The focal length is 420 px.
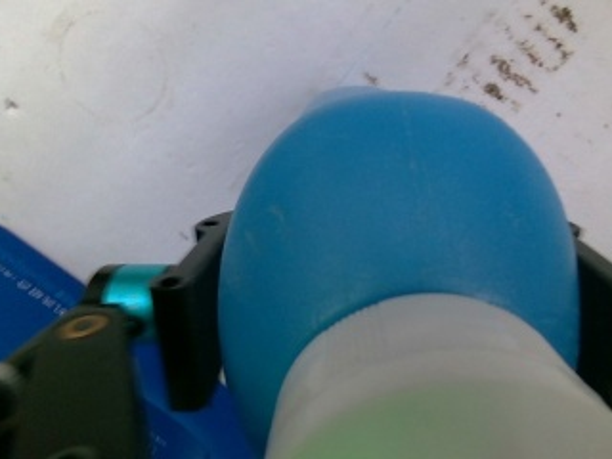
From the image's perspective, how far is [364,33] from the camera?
0.635 feet

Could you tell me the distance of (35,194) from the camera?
0.228 metres

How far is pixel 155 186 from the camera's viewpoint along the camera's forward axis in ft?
0.729

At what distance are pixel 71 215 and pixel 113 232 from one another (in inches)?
0.89

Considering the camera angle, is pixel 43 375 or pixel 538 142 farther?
pixel 538 142

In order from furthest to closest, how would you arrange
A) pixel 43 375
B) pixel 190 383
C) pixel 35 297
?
pixel 35 297
pixel 190 383
pixel 43 375

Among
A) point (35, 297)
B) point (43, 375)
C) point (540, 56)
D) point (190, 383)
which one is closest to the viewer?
point (43, 375)

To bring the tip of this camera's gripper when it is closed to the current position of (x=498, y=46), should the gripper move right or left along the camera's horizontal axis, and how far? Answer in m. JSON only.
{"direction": "right", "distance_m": 0.072}

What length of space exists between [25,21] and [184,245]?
12.6cm

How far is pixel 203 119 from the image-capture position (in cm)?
21.1

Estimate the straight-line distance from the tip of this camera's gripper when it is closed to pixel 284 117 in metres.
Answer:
0.118

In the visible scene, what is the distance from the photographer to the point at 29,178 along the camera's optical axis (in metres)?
0.225

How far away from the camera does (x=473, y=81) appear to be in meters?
0.195

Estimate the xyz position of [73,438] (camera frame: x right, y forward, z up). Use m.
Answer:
(-0.027, 0.051, -0.025)

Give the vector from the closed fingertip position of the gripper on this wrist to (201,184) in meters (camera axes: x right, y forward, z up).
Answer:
(-0.073, 0.108, 0.031)

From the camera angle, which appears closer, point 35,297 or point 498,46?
point 498,46

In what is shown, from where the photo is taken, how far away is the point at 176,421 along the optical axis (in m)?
0.209

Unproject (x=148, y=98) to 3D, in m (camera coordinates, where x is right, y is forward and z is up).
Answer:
(-0.076, 0.210, 0.064)

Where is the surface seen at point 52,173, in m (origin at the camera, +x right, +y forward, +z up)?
(-0.129, 0.224, 0.029)

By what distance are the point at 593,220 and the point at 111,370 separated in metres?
0.236

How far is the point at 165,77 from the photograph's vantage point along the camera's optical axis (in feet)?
0.677

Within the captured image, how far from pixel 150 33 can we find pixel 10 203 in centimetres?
11.6

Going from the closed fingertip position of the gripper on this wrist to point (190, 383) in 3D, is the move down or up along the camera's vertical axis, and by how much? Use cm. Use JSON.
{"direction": "down", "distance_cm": 2.3}

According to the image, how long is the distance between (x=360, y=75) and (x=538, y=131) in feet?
0.309

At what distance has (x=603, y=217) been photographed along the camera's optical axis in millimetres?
209

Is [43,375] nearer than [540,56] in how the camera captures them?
Yes

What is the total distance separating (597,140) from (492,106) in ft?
0.192
